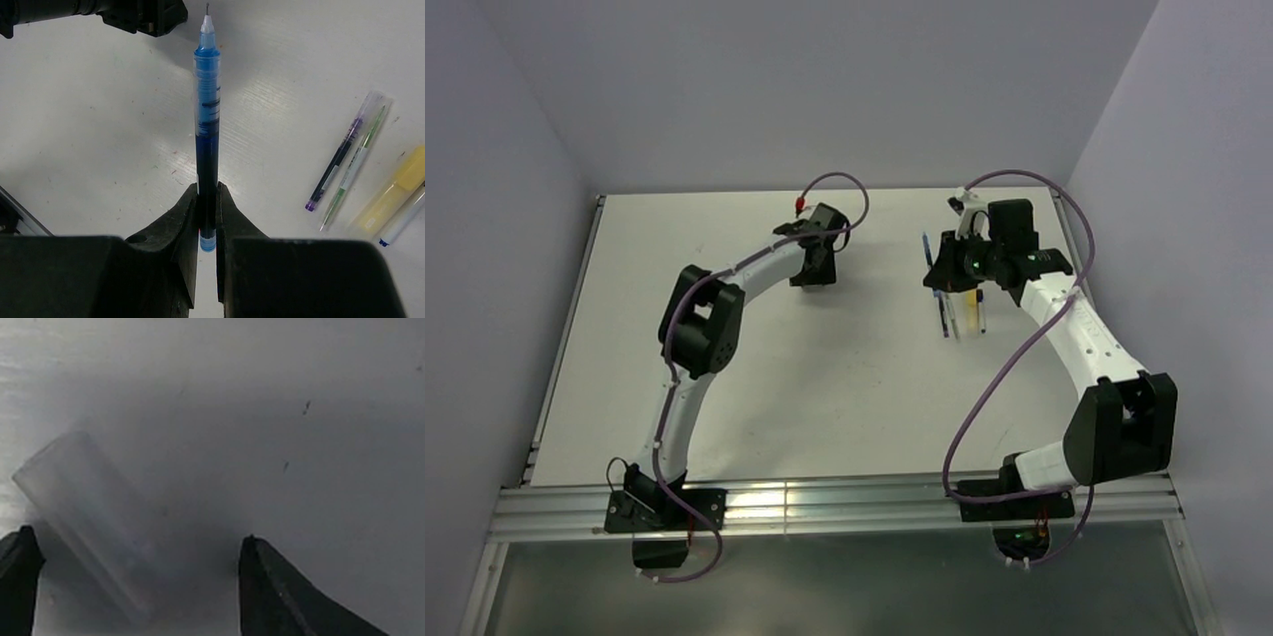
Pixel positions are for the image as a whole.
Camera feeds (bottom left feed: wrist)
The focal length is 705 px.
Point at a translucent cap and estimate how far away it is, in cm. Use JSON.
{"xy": [88, 507], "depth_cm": 15.0}
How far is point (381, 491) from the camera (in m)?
0.147
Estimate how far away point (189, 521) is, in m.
0.150
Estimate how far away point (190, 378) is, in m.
0.141
